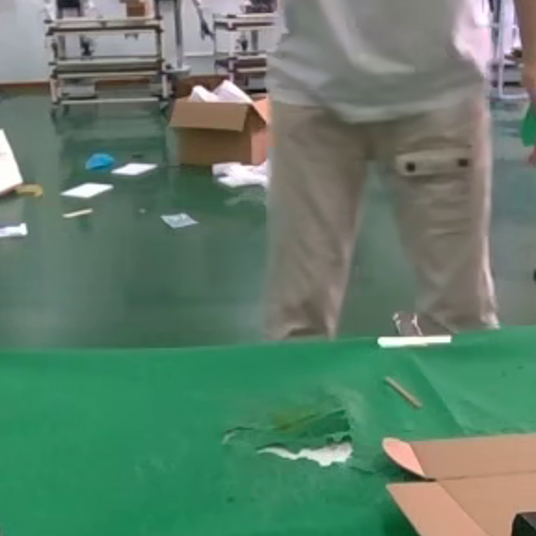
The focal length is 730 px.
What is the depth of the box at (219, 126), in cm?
467.7
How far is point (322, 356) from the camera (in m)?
0.733
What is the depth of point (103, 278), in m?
3.042
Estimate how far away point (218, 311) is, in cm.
269.6
